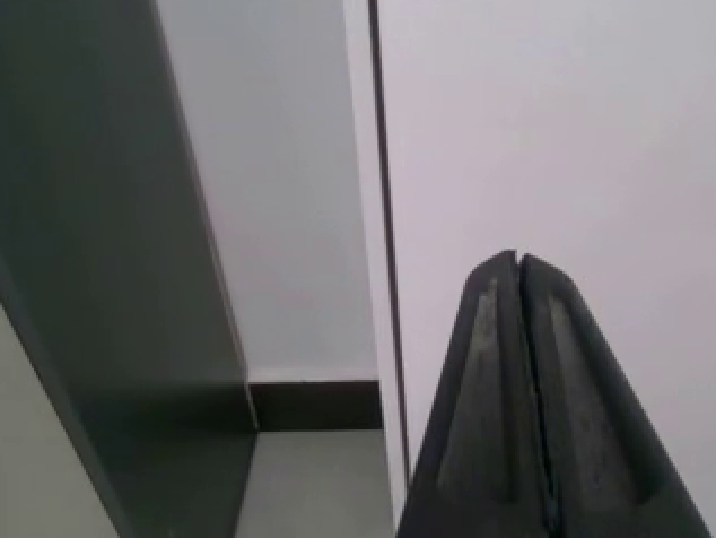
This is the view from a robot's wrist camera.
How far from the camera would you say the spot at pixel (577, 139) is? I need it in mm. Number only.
318
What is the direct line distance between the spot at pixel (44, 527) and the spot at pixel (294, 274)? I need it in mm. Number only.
294
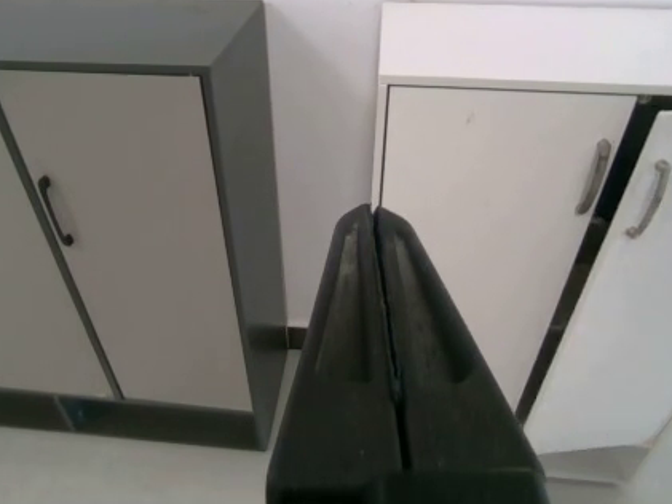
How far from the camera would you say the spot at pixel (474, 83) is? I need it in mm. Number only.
519
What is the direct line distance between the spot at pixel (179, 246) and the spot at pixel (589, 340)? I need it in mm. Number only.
567
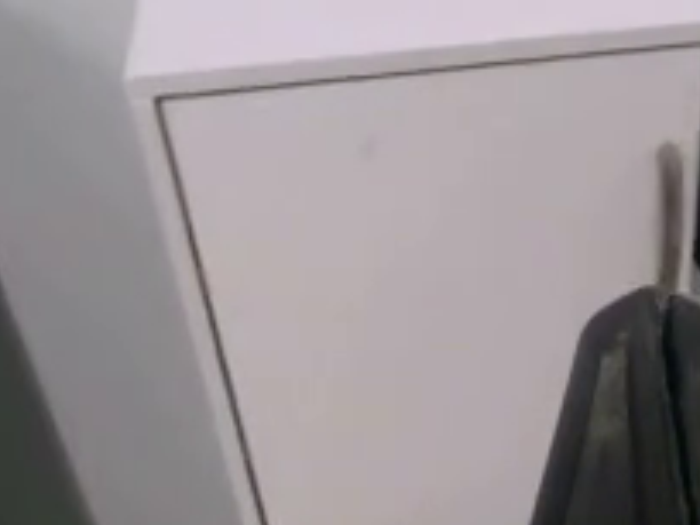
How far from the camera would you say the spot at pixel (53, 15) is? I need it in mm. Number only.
764
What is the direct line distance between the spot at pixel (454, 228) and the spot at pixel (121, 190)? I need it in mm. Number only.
348
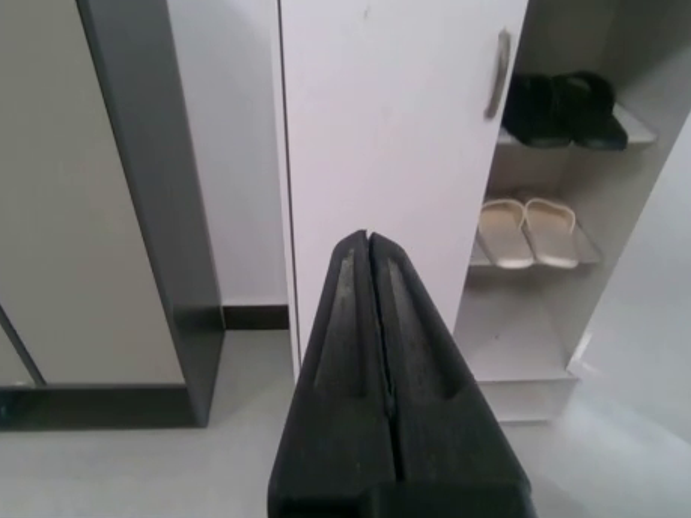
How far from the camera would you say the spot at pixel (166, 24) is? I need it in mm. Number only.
703
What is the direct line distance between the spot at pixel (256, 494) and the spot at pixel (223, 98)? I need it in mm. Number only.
650
